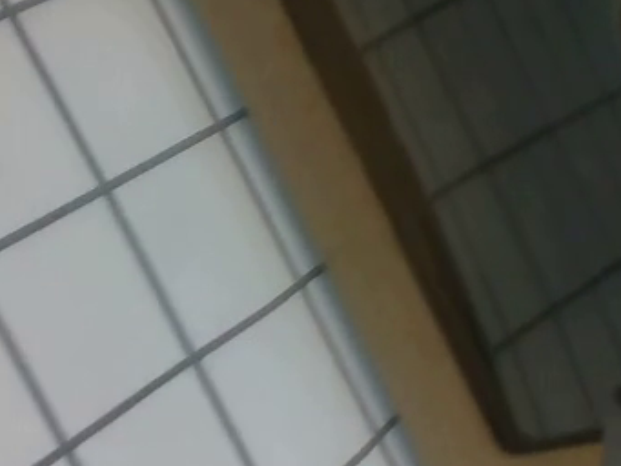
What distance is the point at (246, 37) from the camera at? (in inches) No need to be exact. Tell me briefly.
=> The depth is 11 in.
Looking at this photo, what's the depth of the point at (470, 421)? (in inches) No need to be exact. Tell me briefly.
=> The point at (470, 421) sits about 11 in away.
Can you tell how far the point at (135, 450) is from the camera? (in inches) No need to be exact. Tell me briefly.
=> The depth is 10 in.
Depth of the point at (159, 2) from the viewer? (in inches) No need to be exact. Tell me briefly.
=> Around 12 in.
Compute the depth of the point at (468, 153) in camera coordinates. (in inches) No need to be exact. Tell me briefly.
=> It's 10 in away.
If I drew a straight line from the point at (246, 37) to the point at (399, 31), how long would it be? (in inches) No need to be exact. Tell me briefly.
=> About 2 in, straight-line.
